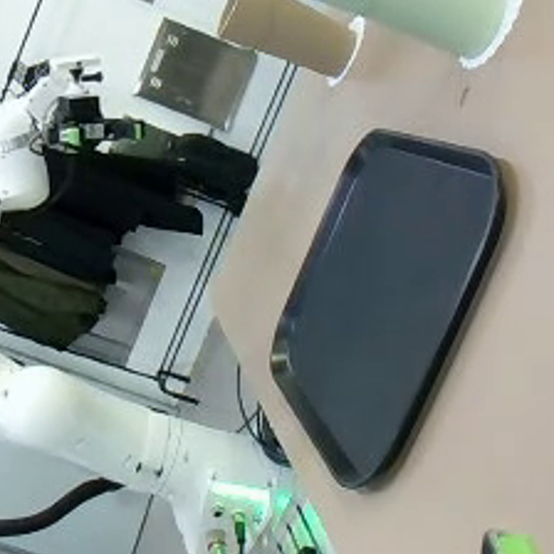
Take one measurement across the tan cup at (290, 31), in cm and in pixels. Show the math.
Physical size ≈ 16.1 cm
Edges: (227, 3), (349, 57)
Apparent size = √((349 - 227)² + (57 - 3)²) = 133 px
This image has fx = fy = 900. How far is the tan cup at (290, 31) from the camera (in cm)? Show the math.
Distance from the camera = focal length · physical size / apparent size = 900 · 16.1 / 133 = 108.9 cm
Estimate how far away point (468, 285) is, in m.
0.57
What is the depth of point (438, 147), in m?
0.68
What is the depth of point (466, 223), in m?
0.62
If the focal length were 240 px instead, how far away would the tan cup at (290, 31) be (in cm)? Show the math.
Distance from the camera = focal length · physical size / apparent size = 240 · 16.1 / 133 = 29.1 cm
